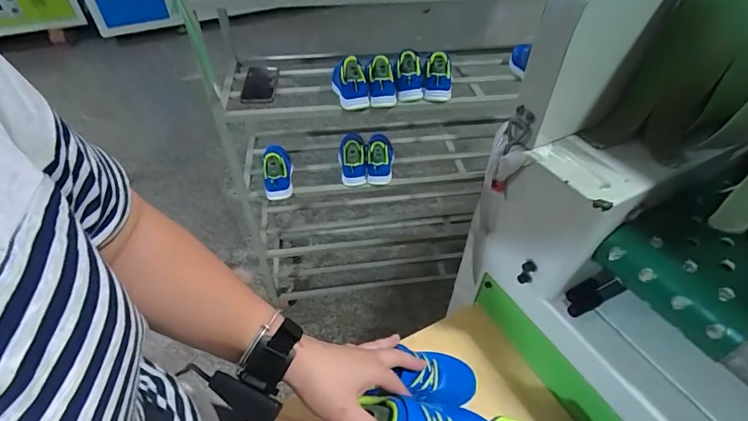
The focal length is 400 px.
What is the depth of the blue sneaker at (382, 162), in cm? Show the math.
Edges: (379, 132), (379, 185)
Real size parallel to the image plane ≈ 14.6 cm
Size in the image = 185 - 132 = 53 px
Distance from the camera = focal length * real size / size in the image = 400 * 14.6 / 53 = 110.2 cm
